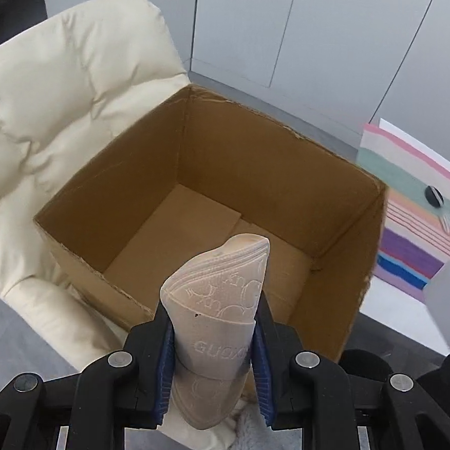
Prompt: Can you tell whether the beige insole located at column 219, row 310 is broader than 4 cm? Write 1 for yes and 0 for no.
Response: 0

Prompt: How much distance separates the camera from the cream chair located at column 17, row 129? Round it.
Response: 36 cm, roughly.

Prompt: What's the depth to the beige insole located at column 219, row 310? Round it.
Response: The camera is 9 cm from the beige insole located at column 219, row 310.

